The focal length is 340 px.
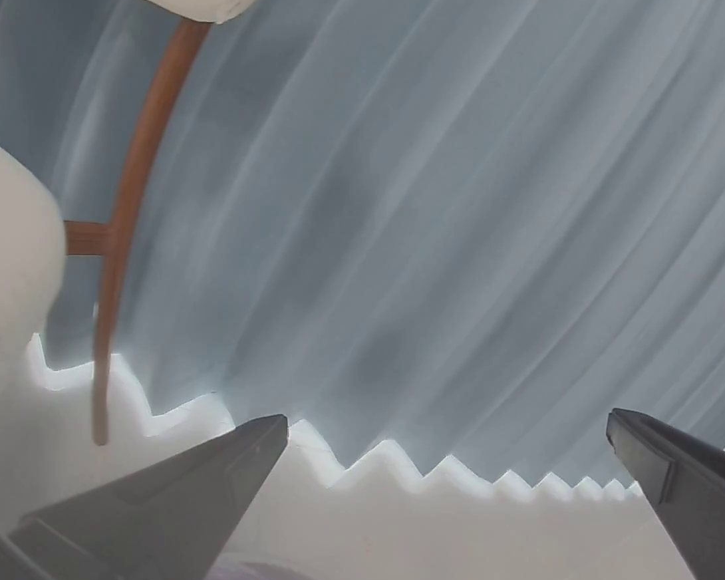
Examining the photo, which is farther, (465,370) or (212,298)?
(465,370)

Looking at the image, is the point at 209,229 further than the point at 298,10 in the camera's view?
Yes

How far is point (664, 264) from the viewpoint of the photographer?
0.561 meters

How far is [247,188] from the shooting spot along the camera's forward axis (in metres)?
0.446

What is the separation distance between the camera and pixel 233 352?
26.87 inches

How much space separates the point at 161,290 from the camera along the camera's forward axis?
573 millimetres

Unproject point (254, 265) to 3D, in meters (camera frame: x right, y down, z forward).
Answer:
(-0.175, -0.037, 0.562)

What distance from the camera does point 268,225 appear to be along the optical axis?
0.523m

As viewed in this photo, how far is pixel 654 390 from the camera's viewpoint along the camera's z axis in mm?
787

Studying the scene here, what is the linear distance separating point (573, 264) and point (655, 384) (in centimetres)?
58.5

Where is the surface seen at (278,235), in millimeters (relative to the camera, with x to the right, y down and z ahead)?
(-136, -84, 556)

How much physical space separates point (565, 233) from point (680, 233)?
283 millimetres

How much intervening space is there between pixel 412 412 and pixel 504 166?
59.5 cm

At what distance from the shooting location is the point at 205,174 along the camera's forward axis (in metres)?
0.475

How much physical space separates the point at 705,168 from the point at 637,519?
1327mm

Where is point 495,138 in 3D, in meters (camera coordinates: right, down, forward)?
(0.203, -0.239, 0.483)

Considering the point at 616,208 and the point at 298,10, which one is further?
the point at 616,208

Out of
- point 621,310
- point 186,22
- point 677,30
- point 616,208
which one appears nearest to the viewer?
point 186,22

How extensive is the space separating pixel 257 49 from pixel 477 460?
1005 millimetres

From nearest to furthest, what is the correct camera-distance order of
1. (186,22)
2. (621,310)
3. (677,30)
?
(186,22) → (677,30) → (621,310)

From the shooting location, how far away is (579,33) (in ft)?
1.270

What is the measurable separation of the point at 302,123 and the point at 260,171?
0.272 feet

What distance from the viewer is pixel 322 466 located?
0.751 meters
